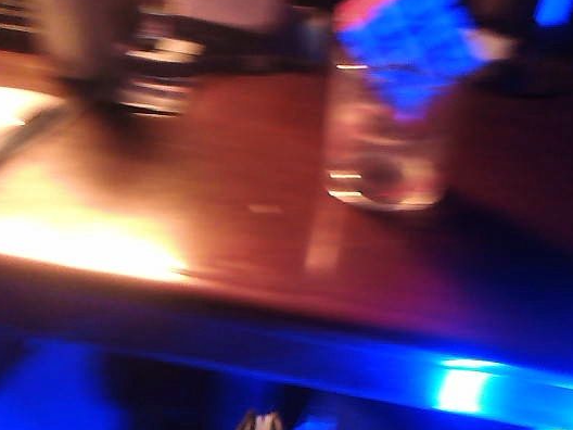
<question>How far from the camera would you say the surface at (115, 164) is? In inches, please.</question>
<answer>Around 14 in.</answer>
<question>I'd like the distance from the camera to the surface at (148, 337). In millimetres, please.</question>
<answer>Around 288 mm.</answer>
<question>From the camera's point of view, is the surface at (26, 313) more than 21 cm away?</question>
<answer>Yes.</answer>
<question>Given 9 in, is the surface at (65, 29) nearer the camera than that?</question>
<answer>No.</answer>
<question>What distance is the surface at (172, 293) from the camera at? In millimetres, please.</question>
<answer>Around 270 mm.</answer>
